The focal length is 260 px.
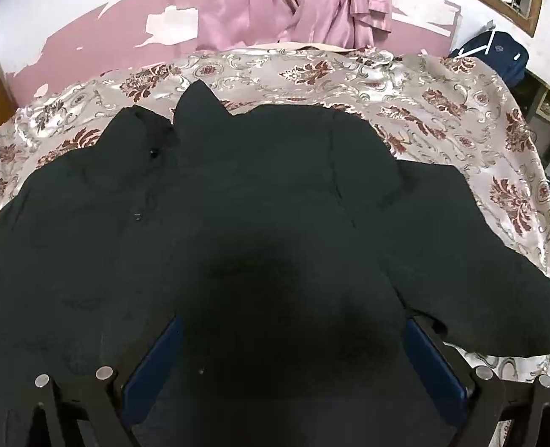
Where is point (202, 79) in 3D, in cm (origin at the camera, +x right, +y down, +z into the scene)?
(-20.1, -39.2, 60.8)

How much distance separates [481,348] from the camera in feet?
0.525

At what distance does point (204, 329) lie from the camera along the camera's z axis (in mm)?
168

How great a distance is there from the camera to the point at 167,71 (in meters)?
0.616

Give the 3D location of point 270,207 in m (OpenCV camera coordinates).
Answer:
(-0.004, -0.014, 0.223)

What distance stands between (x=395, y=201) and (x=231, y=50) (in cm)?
74.6

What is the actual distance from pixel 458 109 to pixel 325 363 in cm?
89.9

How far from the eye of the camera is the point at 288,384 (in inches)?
5.85

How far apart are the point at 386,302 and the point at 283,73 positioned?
0.661 meters

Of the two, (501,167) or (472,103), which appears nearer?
(501,167)

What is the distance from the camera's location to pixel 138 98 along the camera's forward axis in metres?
0.595

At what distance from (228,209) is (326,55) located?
767mm

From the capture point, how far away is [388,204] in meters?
0.228

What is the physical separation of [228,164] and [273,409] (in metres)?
0.222

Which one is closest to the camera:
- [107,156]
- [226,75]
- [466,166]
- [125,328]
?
[125,328]

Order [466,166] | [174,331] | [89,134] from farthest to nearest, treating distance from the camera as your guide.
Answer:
[466,166]
[89,134]
[174,331]

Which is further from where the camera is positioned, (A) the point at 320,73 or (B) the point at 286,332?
(A) the point at 320,73

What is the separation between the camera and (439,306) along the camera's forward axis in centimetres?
16.7

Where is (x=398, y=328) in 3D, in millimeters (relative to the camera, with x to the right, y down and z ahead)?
(91, 76, 164)

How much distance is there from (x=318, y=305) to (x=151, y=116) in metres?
0.361

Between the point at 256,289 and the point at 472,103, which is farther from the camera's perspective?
the point at 472,103

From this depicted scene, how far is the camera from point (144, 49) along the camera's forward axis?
82.1 cm

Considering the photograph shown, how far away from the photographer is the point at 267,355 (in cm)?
15.9
